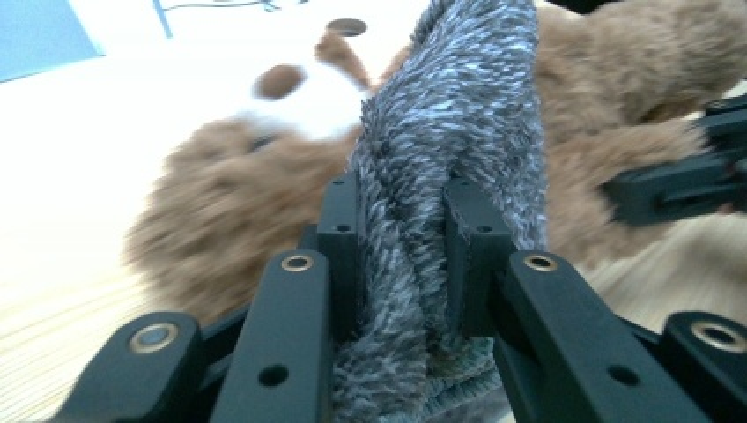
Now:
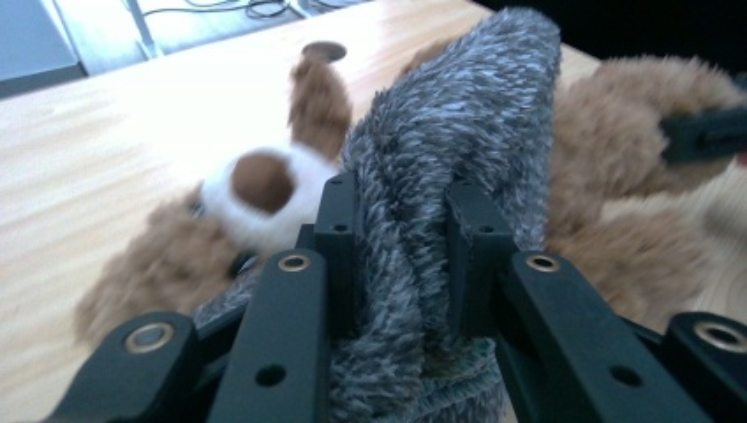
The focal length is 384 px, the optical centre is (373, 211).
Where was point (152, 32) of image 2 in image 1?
[170, 22]
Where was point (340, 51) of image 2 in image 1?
[359, 28]
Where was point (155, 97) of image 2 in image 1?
[182, 69]
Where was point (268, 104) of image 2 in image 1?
hidden
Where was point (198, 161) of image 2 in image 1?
hidden
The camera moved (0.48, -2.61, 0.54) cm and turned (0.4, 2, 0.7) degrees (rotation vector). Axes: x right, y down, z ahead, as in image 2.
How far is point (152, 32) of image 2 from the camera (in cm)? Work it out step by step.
Match in image 1: (170, 22)
Lens distortion: small
Corrected for the turn = (170, 22) rotated by (-0.4, -2, -0.7) degrees = (151, 24)
Parallax in y = 24 - 32 = -8 px, too small to triangulate
Depth: about 166.0 cm
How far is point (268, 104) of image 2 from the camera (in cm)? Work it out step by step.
Match in image 1: hidden, so can't triangulate
Depth: about 35.2 cm
